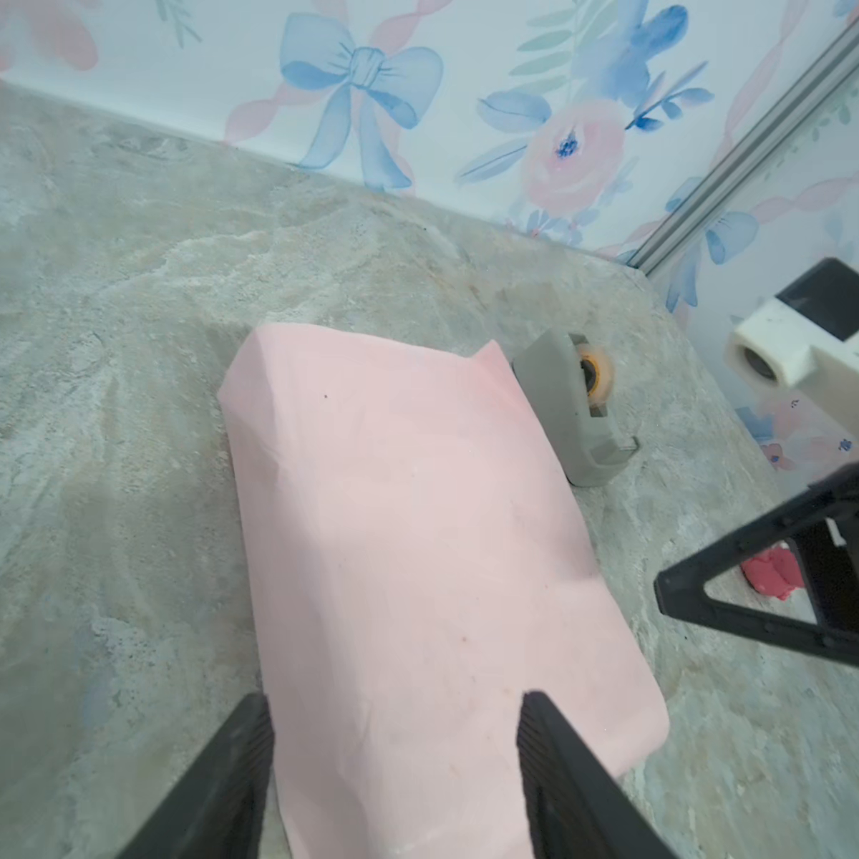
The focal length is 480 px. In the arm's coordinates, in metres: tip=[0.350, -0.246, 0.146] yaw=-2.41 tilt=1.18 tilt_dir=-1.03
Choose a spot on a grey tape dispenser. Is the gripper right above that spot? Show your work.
Grey tape dispenser: at (573, 404)
Going straight down, the gripper lands at: (249, 788)
Offset right in the image ≈ 0.196 m
Offset up in the image ≈ 0.233 m
Image right, in the arm's axes = (cos(yaw), sin(yaw)) = (cos(-2.41), sin(-2.41)) = (-0.744, -0.668)
Image up, in the arm's axes = (-sin(yaw), cos(yaw)) = (0.668, -0.744)
Move = offset right × image right + offset up × image up = 0.196 × (-0.744, -0.668) + 0.233 × (0.668, -0.744) = (0.010, -0.304) m
New position = tip + move = (0.350, -0.246) + (0.010, -0.304) = (0.360, -0.550) m
Length of the move = √(0.010² + (-0.304)²) = 0.304 m
Lined up (within 0.02 m)? 0.304 ≥ 0.02, so no
